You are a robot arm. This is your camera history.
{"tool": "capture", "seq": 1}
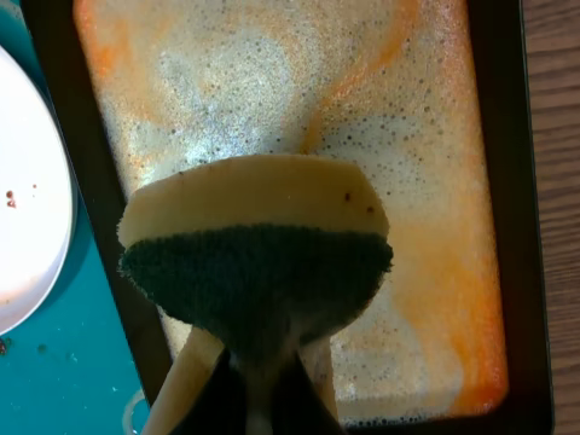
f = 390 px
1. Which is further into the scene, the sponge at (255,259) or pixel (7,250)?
Pixel (7,250)
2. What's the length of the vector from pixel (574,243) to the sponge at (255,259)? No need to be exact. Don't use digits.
Twenty centimetres
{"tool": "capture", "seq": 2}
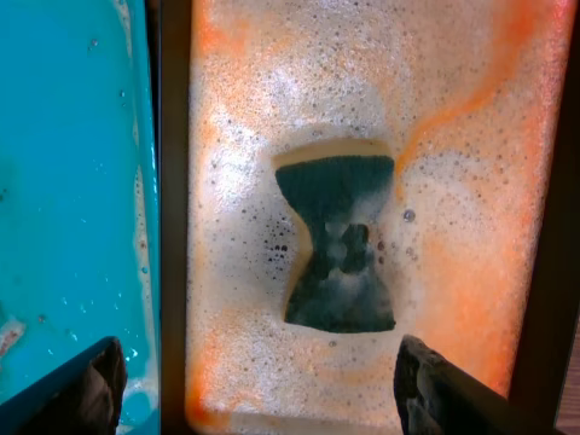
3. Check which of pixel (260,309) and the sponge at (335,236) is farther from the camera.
Pixel (260,309)
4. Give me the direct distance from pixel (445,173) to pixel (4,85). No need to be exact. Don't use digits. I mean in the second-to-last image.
Twenty-three centimetres
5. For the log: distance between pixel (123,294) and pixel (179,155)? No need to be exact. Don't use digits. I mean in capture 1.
Seven centimetres
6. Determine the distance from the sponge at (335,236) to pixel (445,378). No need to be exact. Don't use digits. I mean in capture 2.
Eleven centimetres
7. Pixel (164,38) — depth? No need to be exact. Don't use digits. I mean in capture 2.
Eighteen centimetres
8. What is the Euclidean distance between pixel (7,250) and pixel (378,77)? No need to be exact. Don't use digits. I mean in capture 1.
Twenty-two centimetres
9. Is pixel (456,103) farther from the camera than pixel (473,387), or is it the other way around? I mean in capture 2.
Pixel (456,103)
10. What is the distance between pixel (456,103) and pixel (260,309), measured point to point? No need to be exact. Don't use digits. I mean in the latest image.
Fourteen centimetres
